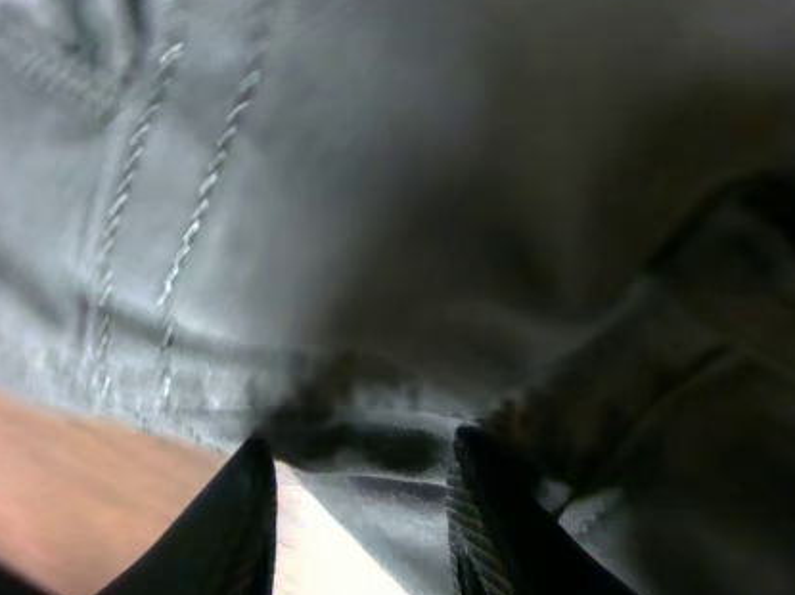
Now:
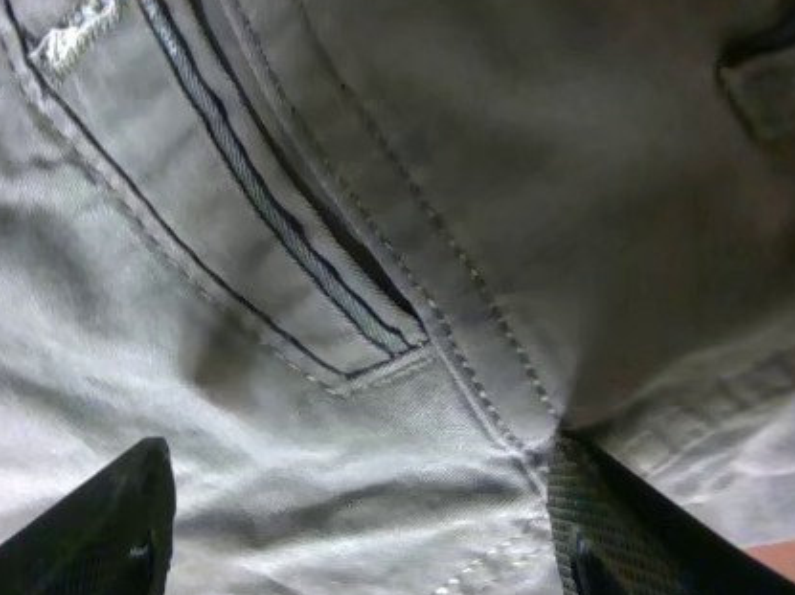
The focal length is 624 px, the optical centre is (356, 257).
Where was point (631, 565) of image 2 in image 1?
on the gripper
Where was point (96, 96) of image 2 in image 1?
out of view
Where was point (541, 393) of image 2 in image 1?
moved
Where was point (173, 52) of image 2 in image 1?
out of view
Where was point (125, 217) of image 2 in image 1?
out of view
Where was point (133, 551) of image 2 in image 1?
on the gripper
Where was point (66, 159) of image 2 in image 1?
out of view
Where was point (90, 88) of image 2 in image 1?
out of view
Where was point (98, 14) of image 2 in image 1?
out of view
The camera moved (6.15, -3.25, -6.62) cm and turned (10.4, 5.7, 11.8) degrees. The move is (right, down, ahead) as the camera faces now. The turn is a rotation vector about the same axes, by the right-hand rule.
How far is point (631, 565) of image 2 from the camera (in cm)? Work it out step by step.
Match in image 1: it moves with the camera, so can't triangulate
Depth: about 6.9 cm
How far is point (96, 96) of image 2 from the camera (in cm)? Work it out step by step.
Match in image 1: out of view, so can't triangulate
Depth: about 10.1 cm
